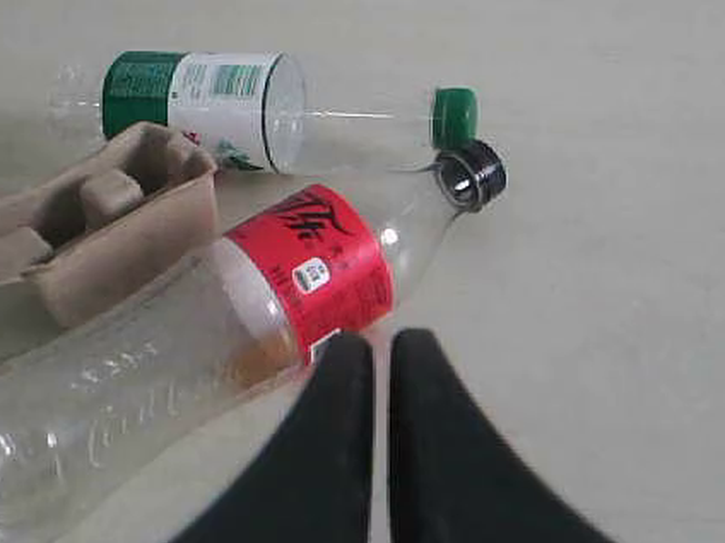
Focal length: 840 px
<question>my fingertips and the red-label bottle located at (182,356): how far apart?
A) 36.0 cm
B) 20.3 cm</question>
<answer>B)</answer>
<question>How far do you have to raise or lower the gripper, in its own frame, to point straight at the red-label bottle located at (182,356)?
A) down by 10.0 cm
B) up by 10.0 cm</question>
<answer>A)</answer>
